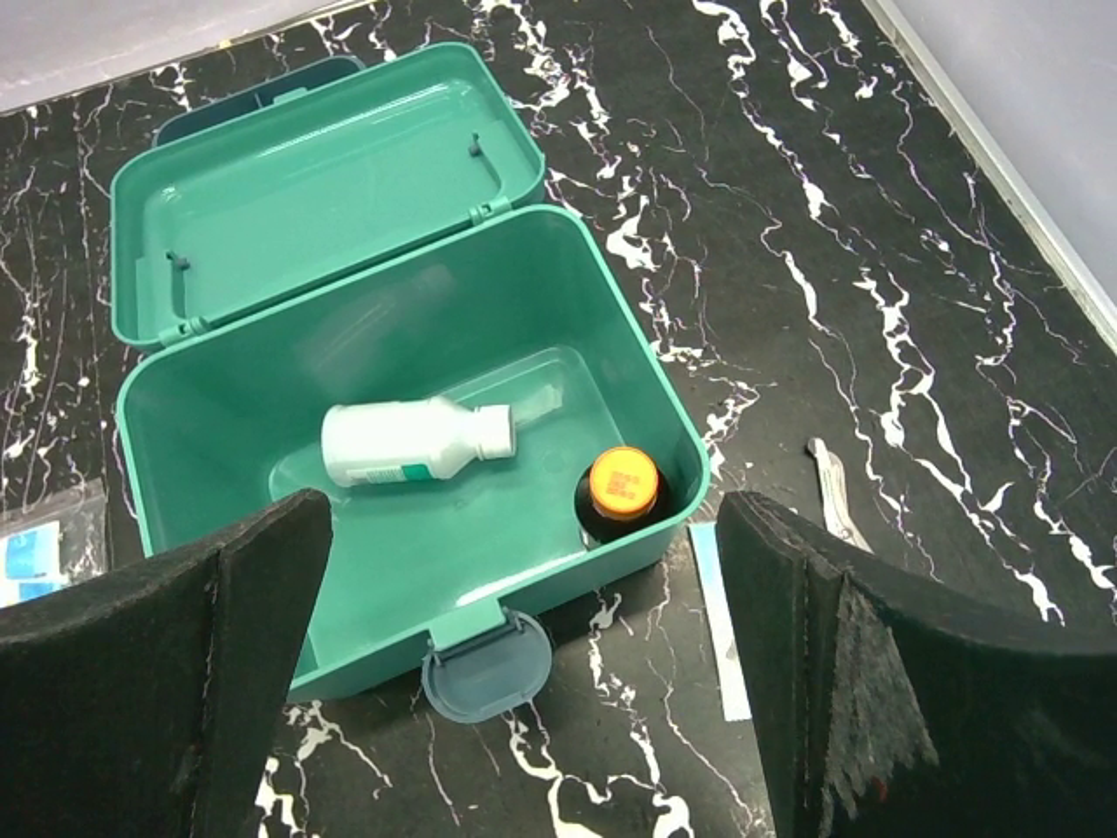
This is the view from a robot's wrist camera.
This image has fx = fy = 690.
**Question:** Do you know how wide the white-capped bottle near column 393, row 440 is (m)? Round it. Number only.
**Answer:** 0.04

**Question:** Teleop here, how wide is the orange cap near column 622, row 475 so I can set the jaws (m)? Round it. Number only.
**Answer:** 0.03

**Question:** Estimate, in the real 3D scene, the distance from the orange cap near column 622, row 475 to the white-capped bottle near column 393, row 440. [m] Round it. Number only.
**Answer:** 0.14

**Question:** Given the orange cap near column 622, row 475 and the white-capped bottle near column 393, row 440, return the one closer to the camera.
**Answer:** orange cap

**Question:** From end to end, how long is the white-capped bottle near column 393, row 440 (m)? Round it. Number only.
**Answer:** 0.10

